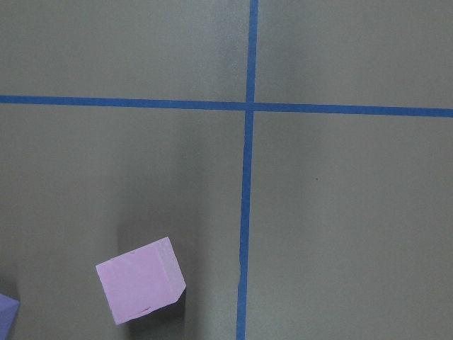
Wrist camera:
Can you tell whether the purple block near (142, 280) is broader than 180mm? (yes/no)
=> no
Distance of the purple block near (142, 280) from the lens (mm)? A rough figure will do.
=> 312
